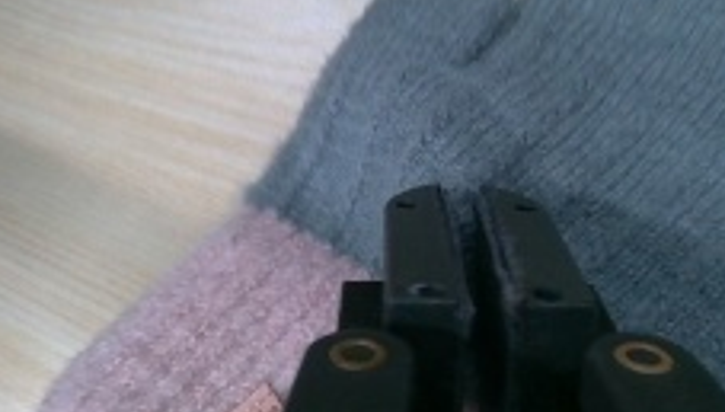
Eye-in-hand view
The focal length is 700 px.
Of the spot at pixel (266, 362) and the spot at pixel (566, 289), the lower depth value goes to the spot at pixel (566, 289).
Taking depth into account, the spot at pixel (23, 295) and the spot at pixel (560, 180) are 12.8 centimeters apart.
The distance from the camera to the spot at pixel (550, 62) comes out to 12.3 centimeters.
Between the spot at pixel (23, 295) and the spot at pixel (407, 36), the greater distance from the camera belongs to the spot at pixel (23, 295).
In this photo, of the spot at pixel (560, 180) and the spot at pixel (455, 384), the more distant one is the spot at pixel (560, 180).
